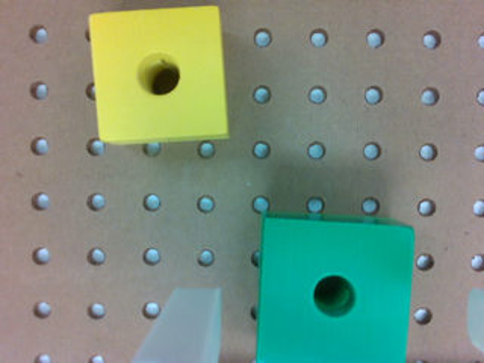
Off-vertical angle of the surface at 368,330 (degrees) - 89°
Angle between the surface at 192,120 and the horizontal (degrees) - 2°
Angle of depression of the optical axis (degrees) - 87°
